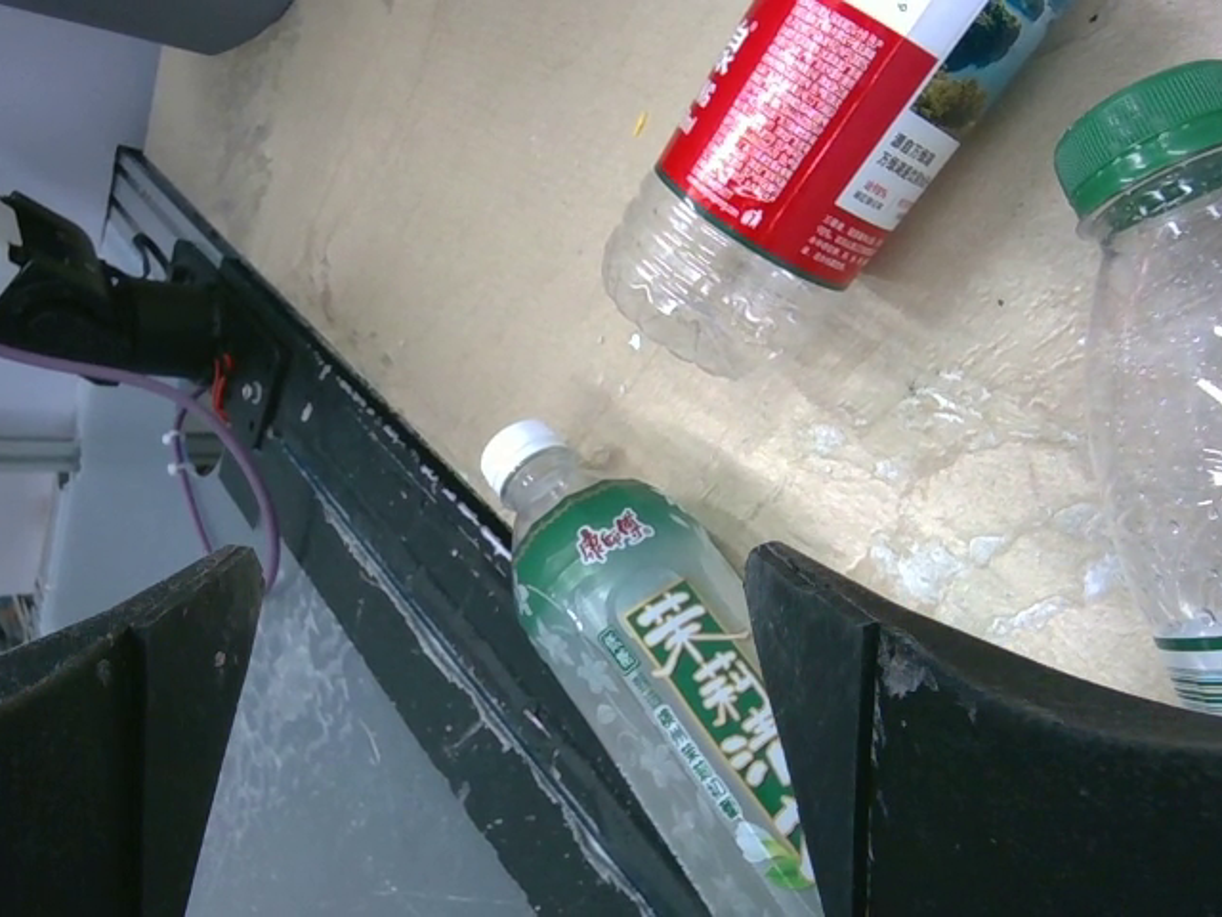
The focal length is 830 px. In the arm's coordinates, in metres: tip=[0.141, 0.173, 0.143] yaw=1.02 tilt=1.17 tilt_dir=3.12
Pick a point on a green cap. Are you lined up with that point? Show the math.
Green cap: pixel (1194, 109)
Where the gripper would land if it went straight down: (867, 529)
Error right in the image: about 0.084 m
Error up in the image: about 0.081 m
Image right, in the arm's axes = (cos(yaw), sin(yaw)) = (cos(1.02), sin(1.02)) = (0.523, 0.852)
Image up, in the arm's axes = (-sin(yaw), cos(yaw)) = (-0.852, 0.523)
Move = error right * image right + error up * image up = 0.084 * (0.523, 0.852) + 0.081 * (-0.852, 0.523) = (-0.025, 0.114) m
Goal = tip + move = (0.141, 0.173) + (-0.025, 0.114) = (0.116, 0.287) m
Distance to move = sqrt((-0.025)^2 + 0.114^2) = 0.117 m
Lined up (within 0.02 m)? 0.117 >= 0.02, so no
